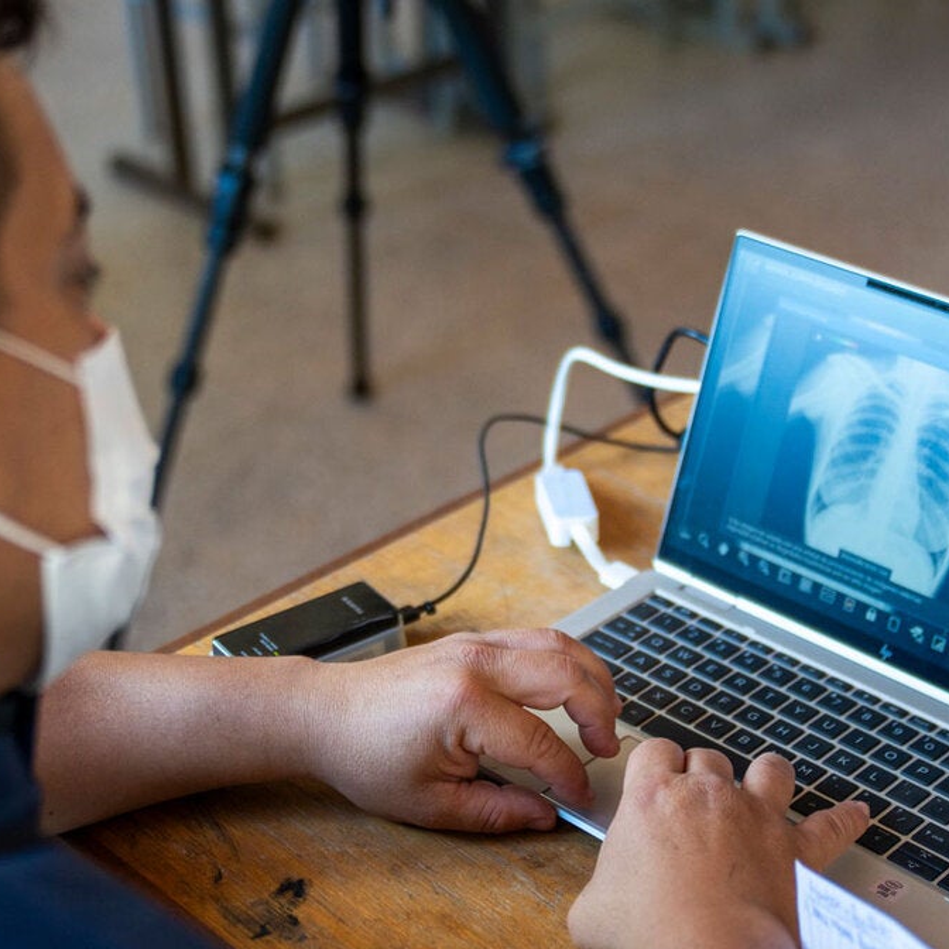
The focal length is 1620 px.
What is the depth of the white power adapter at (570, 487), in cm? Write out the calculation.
Opposite edges: (678, 376), (606, 588)
True size ≈ 15.9 cm
Size in pixels = sqrt((678 - 606)^2 + (588 - 376)^2) = 224 px
Depth = focal length * true size / size in pixels = 1620 * 15.9 / 224 = 115.0 cm
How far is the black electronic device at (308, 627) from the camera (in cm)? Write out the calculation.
Opposite edges: (215, 655), (387, 598)
True size ≈ 11.5 cm
Size in pixels = sqrt((387 - 215)^2 + (655 - 598)^2) = 181 px
Depth = focal length * true size / size in pixels = 1620 * 11.5 / 181 = 102.9 cm
